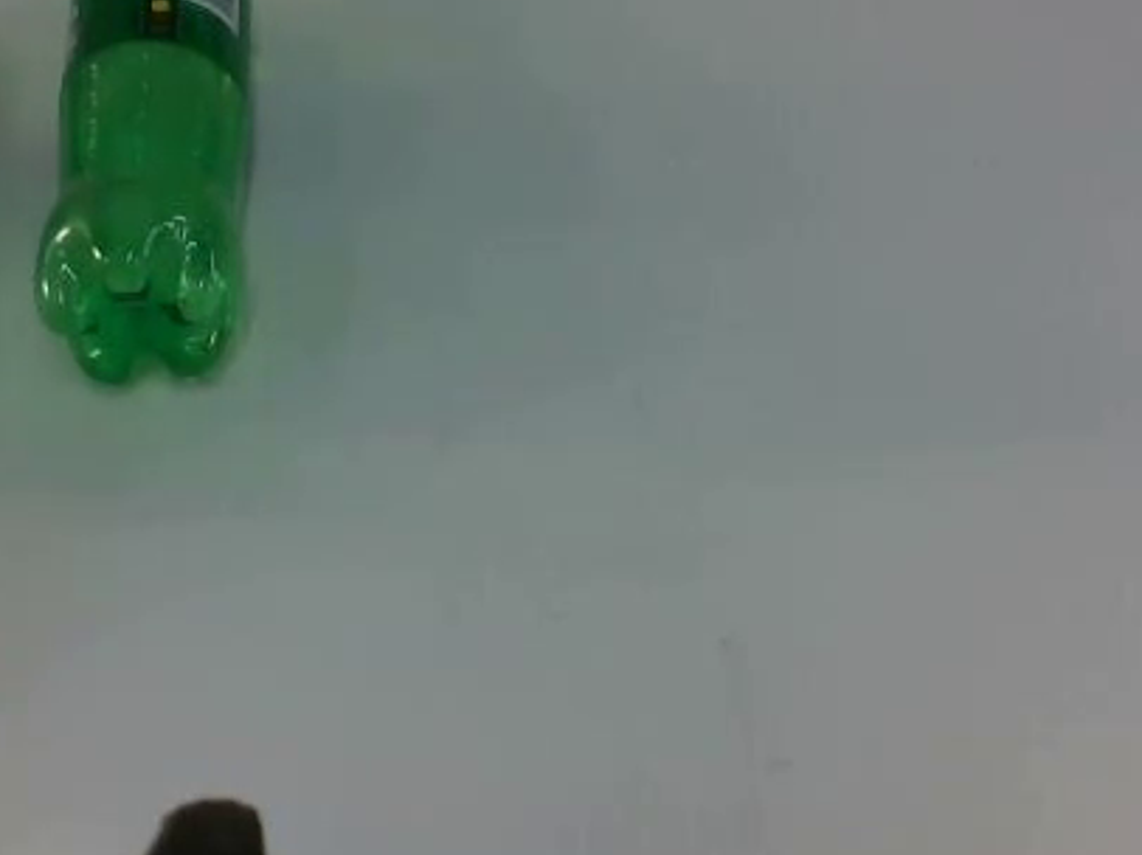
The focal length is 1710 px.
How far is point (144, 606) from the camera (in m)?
0.468
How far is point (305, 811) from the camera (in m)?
0.425
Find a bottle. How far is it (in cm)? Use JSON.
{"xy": [139, 260], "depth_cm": 48.9}
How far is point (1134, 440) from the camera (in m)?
0.495
